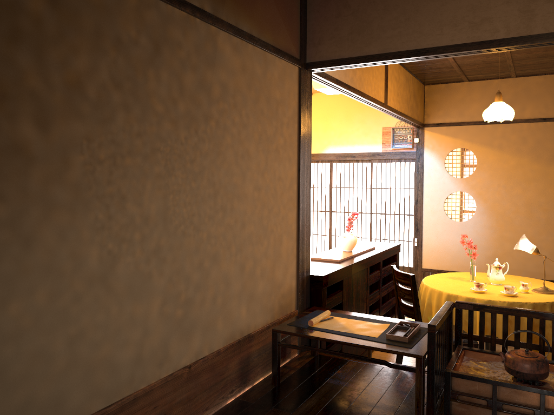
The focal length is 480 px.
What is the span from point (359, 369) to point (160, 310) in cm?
154

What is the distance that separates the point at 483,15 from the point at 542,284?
291cm

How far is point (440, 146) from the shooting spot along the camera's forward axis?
6685mm

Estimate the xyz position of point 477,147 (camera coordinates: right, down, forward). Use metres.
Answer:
(2.70, -0.62, 6.45)

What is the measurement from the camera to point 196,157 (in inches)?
92.6

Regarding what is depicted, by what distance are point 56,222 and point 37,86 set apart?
47 cm

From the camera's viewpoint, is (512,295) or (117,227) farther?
(512,295)

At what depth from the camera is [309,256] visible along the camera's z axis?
11.4 ft

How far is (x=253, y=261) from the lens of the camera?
2.84m

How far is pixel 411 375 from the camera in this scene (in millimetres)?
3014

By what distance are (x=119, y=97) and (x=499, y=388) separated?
2131mm

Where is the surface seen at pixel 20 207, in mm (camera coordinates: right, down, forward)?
(-834, 44, 1562)

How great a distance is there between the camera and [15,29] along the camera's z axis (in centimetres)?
154

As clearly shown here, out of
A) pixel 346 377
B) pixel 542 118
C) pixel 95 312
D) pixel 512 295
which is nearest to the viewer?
pixel 95 312

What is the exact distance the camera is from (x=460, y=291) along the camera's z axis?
4240mm

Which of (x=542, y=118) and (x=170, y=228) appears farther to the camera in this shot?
(x=542, y=118)

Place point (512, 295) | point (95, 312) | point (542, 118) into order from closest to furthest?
point (95, 312), point (512, 295), point (542, 118)

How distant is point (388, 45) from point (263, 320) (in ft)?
6.32

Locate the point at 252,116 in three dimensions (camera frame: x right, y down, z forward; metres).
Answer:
(-0.14, -0.45, 2.80)

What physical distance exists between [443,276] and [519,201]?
2101 millimetres

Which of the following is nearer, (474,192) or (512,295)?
(512,295)

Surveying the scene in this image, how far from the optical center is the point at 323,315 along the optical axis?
3018mm

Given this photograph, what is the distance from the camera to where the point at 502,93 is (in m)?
6.30
